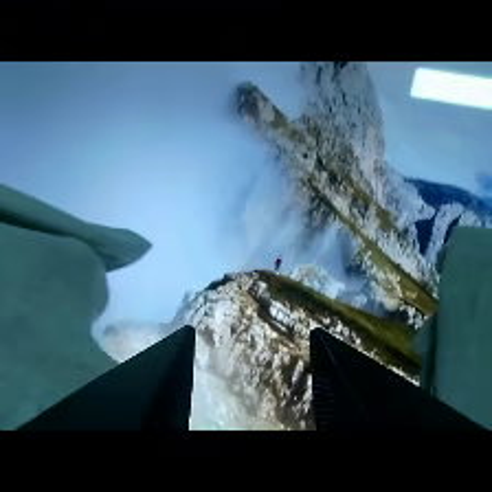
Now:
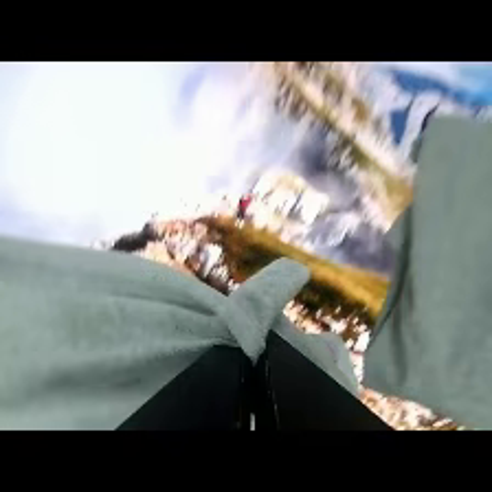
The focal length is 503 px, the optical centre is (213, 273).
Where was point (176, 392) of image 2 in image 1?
on the gripper
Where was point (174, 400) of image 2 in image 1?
on the gripper
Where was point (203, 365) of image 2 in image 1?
on the gripper
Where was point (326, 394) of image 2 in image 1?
on the gripper
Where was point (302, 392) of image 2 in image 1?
on the gripper
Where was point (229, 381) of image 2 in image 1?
on the gripper
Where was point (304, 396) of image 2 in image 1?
on the gripper
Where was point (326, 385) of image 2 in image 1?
on the gripper
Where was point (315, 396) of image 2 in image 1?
on the gripper
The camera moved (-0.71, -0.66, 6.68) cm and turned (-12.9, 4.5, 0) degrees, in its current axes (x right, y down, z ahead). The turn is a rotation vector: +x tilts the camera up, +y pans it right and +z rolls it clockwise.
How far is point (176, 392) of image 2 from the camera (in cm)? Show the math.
Same point in image 1: it moves with the camera, so can't triangulate
Depth ≈ 11.9 cm
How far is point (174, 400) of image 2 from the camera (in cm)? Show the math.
Same point in image 1: it moves with the camera, so can't triangulate
Depth ≈ 11.4 cm
